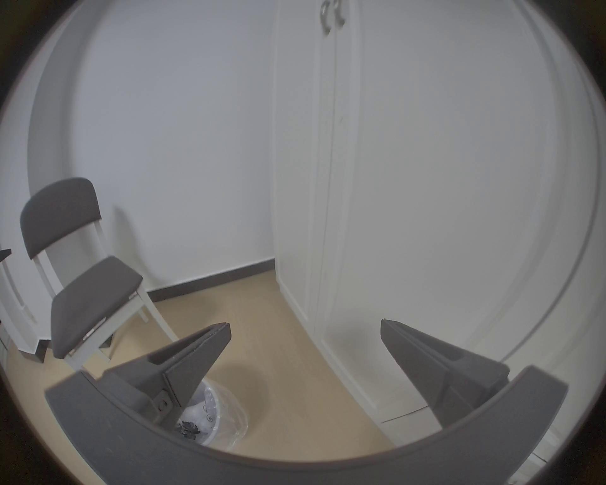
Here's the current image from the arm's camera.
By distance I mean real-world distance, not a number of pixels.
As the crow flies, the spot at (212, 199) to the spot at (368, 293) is 799 millimetres.
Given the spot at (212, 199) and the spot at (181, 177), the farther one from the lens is the spot at (212, 199).
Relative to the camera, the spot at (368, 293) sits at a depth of 303 millimetres.
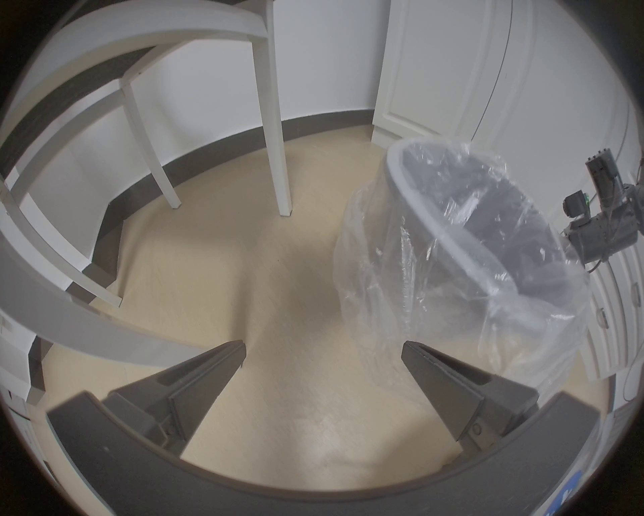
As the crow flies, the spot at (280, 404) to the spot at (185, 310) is 248 millimetres.
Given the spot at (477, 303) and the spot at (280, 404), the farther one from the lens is the spot at (280, 404).
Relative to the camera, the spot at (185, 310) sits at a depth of 279 millimetres.
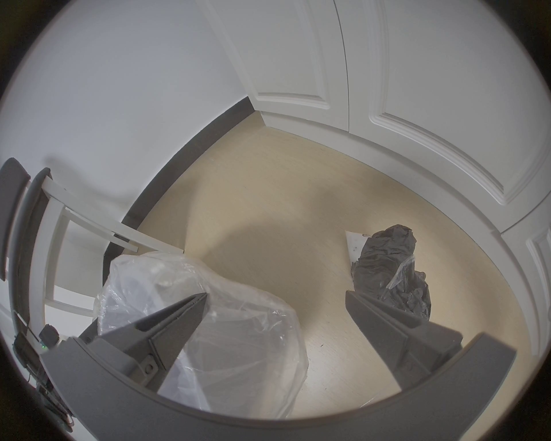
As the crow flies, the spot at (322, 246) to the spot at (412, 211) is 225 millimetres.
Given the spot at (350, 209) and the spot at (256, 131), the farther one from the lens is the spot at (256, 131).
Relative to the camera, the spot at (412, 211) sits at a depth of 257 millimetres.
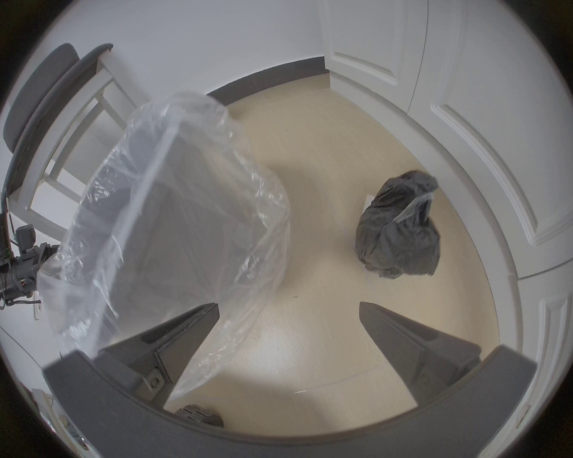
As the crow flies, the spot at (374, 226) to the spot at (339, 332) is 181 millimetres.
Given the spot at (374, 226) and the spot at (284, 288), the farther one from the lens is the spot at (284, 288).
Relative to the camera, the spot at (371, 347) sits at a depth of 189 millimetres.
